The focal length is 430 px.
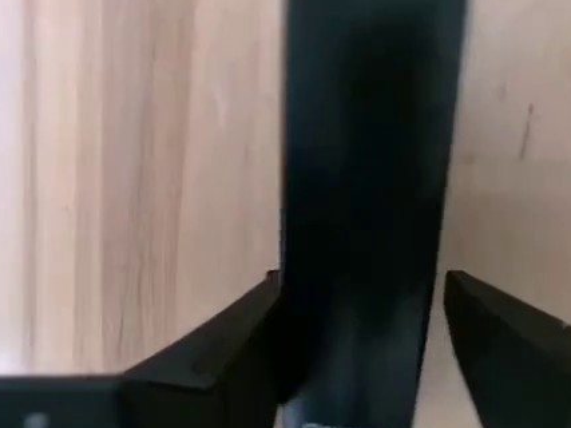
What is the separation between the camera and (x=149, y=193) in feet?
0.440

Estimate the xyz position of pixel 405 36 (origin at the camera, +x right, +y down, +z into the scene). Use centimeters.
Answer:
(2.0, -3.0, 7.1)

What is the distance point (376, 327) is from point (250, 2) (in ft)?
0.299

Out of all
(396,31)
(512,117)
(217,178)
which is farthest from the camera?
(217,178)

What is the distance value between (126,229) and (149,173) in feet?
0.063

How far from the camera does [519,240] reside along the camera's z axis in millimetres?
110

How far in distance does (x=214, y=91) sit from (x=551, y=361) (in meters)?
0.104

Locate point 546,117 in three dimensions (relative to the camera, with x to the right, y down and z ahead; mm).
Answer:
(66, -25, 104)

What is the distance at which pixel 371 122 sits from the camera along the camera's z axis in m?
0.075

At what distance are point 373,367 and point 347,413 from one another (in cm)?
1.2

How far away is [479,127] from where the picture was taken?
4.26 inches

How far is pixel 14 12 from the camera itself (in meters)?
0.137

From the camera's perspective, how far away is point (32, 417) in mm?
38

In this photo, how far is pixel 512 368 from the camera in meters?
0.071

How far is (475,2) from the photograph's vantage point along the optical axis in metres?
0.105

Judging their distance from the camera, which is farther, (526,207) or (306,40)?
(526,207)

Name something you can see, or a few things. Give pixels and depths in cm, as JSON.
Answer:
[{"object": "stapler", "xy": [368, 202], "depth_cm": 7.8}]

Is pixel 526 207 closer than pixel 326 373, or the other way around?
pixel 326 373
